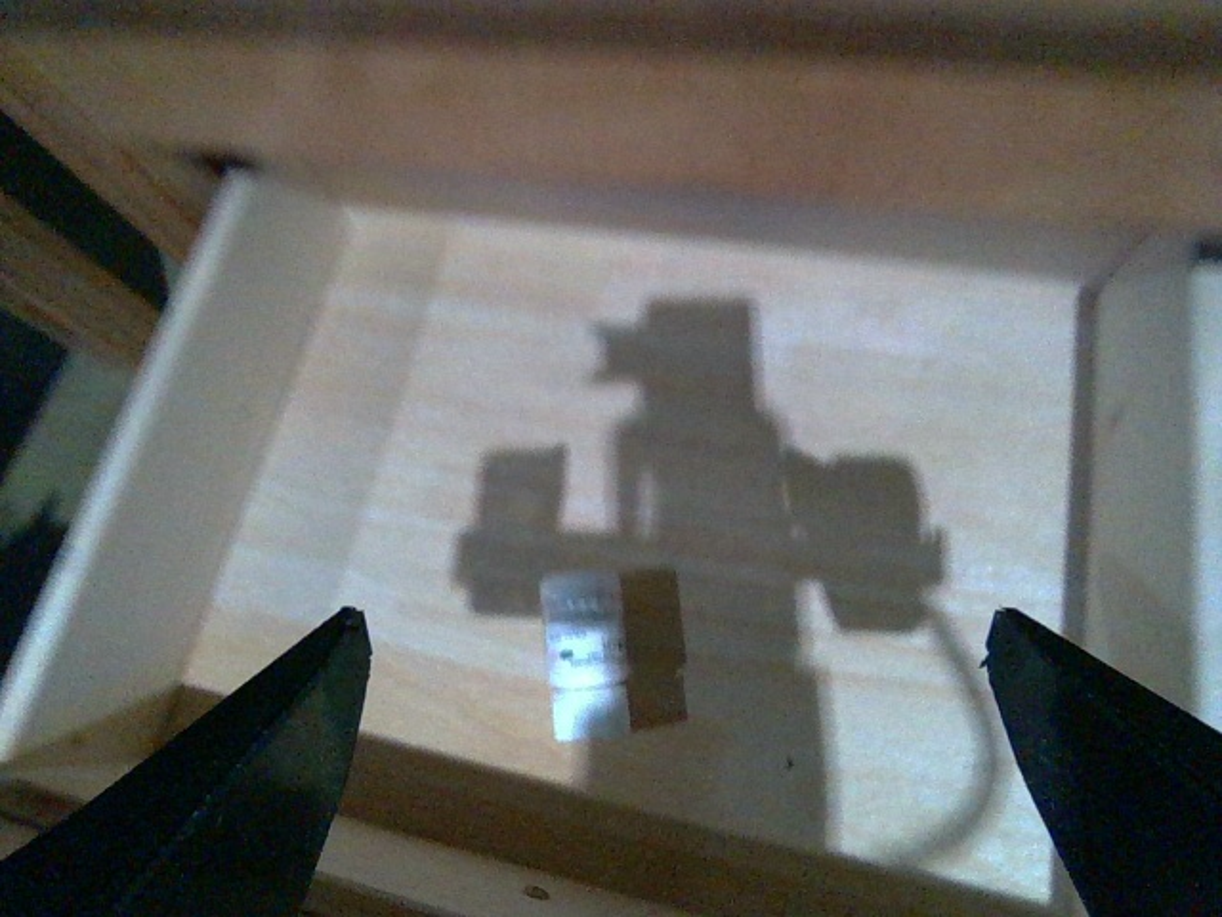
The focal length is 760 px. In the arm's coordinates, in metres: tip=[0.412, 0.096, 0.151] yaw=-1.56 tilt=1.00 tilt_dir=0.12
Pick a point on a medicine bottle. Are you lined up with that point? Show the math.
Medicine bottle: at (587, 652)
Spot straight below the gripper: (716, 770)
Offset right in the image: about -0.045 m
Offset up in the image: about 0.039 m
Image right, in the arm's axes = (cos(yaw), sin(yaw)) = (cos(-1.56), sin(-1.56)) = (0.011, -1.000)
Image up, in the arm's axes = (-sin(yaw), cos(yaw)) = (1.000, 0.011)
Move = offset right * image right + offset up * image up = -0.045 * (0.011, -1.000) + 0.039 * (1.000, 0.011) = (0.039, 0.045) m
Target = tip + move = (0.412, 0.096) + (0.039, 0.045) = (0.451, 0.141) m
Length of the move = sqrt(0.039^2 + 0.045^2) = 0.060 m
Lined up (within 0.02 m)? 0.060 >= 0.02, so no
